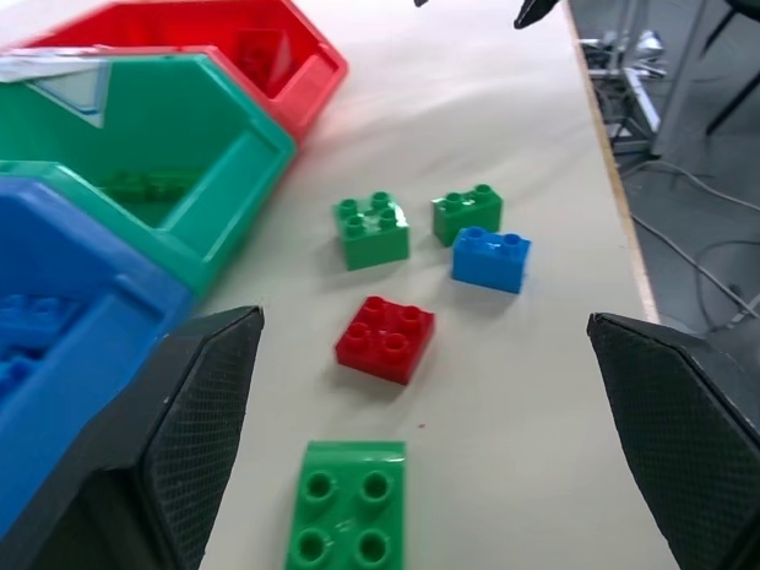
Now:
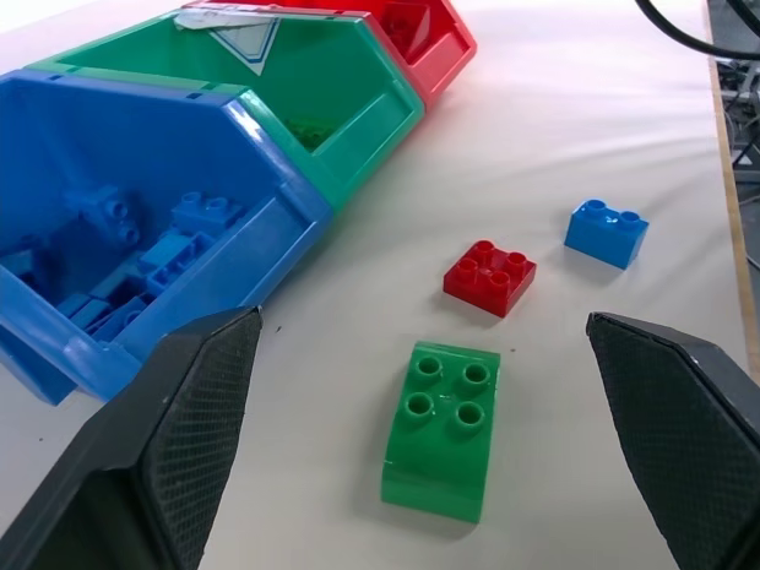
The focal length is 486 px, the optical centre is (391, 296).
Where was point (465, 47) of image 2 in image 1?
[334, 68]
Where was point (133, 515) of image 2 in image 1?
on the gripper
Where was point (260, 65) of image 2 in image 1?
[99, 117]
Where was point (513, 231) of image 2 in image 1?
[407, 273]
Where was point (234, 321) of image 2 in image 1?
on the gripper
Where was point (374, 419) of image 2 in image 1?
[274, 542]
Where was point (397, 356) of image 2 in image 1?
[295, 451]
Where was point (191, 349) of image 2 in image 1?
on the gripper
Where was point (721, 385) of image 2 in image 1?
on the gripper
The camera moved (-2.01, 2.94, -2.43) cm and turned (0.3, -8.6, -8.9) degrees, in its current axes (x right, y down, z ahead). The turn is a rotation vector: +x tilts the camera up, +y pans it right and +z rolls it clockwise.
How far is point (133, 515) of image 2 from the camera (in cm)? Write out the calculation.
Same point in image 1: it moves with the camera, so can't triangulate
Depth by eye ≈ 5.8 cm
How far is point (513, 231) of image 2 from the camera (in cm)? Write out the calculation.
Same point in image 1: (407, 273)
Lens distortion: small
Corrected for the turn = (407, 273) rotated by (-0.3, 8.6, 8.9) degrees = (484, 284)
Shift in y = 284 - 231 = 53 px
Pixels from centre = 284 - 296 = -12 px
Depth = (focal length × move down - pixels from centre × move ahead) / shift = (486 × 2.94 - (-12) × (-2.43)) / 53 = (1428.84 - 29.16) / 53 = 1399.68 / 53 = 26.4 cm
